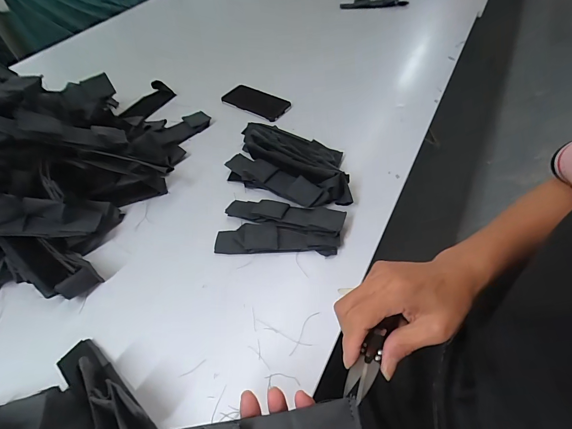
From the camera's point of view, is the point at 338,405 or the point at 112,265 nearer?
the point at 338,405

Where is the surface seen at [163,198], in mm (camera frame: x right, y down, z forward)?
(-233, -31, 591)

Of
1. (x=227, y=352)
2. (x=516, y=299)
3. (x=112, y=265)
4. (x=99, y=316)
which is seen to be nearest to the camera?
(x=516, y=299)

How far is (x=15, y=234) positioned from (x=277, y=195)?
40.7 cm

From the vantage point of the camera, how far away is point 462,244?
0.950 feet

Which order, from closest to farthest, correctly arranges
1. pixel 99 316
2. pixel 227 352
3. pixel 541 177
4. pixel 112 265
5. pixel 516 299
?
pixel 516 299 < pixel 227 352 < pixel 99 316 < pixel 112 265 < pixel 541 177

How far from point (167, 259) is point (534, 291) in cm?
46.4

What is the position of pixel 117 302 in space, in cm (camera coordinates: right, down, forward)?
(-25.0, 13.0, 46.1)

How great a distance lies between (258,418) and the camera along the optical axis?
23.5cm

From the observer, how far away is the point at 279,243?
48.1 cm

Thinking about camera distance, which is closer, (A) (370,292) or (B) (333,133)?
(A) (370,292)

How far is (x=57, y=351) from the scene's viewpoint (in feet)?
1.381

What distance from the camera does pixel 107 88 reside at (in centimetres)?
68.6

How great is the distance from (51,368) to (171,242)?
0.740 ft

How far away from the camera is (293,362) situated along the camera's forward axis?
0.388 m

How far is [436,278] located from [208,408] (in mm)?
298

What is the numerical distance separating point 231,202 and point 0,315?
0.380 metres

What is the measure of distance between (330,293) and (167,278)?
25.0cm

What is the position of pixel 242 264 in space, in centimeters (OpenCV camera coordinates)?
(-6.8, 7.8, 48.1)

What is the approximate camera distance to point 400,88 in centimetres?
139.5

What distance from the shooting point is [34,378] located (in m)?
0.405

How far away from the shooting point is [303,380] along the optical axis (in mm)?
374

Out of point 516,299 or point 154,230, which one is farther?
point 154,230
